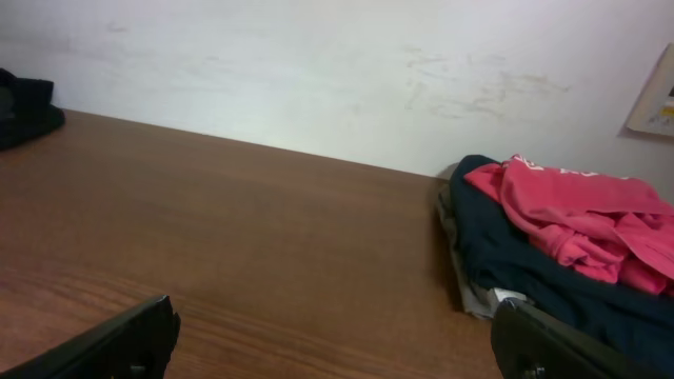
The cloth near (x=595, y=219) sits 347 millimetres from the gripper's fingertips.
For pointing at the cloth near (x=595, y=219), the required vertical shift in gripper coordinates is down.
